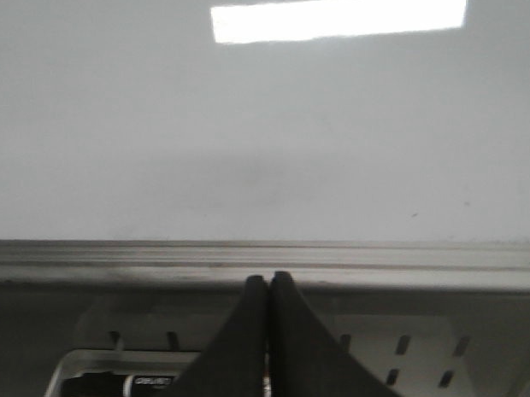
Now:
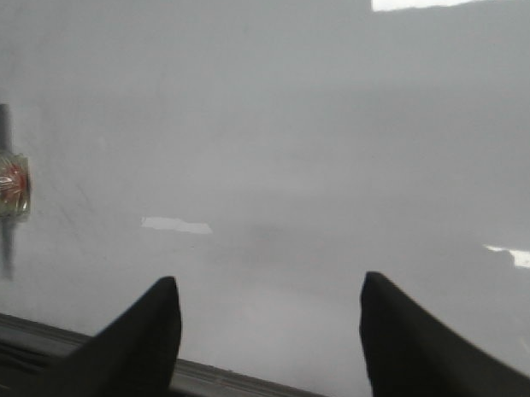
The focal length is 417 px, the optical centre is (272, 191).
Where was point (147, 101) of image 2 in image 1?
out of view
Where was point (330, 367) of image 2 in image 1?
[68, 202]
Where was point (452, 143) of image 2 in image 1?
out of view
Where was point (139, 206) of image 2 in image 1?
out of view
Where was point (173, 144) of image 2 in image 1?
out of view
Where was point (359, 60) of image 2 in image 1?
out of view
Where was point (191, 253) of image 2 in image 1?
out of view
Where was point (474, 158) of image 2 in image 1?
out of view
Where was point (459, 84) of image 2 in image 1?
out of view
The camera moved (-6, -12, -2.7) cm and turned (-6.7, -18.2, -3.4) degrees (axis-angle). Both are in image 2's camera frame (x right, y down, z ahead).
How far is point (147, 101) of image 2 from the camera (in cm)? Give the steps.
Same point in image 1: out of view, so can't triangulate
Depth ≈ 27.2 cm
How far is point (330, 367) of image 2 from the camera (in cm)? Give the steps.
Same point in image 1: (68, 202)
Lens distortion: small
Without the rotation = (68, 202) rotated by (6.7, 18.2, 3.4) degrees = (215, 147)
Disparity in y = 147 - 367 = -220 px
Pixels from centre = 147 - 191 = -44 px
Depth = (focal length · move down - pixels from centre · move ahead) / disparity = (417 · (-12) - (-44) · (-2.7)) / (-220) = (-5004 - 118.8) / (-220) = -5122.8 / (-220) = 23.3 cm
